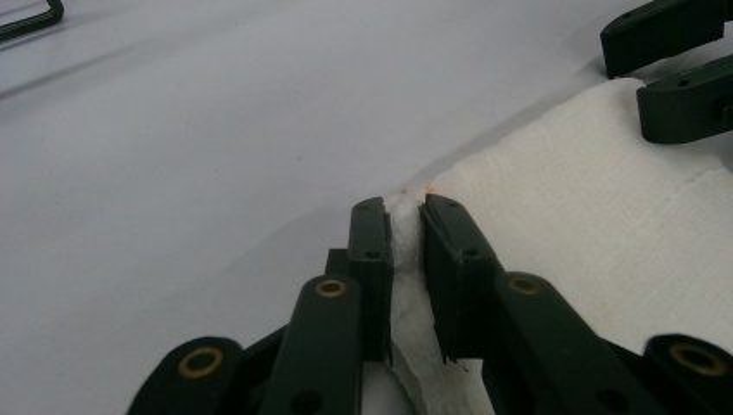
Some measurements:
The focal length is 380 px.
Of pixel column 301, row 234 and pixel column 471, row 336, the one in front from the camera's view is pixel column 471, row 336.
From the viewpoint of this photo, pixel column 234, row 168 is 12.4 cm away.
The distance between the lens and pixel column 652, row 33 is 15.0 cm.
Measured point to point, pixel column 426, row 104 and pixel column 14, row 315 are 14.2 cm apart.
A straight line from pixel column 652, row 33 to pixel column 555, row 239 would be 11.5 cm long.
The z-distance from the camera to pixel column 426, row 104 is 14.7 cm.
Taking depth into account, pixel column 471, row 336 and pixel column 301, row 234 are 6.2 cm apart.
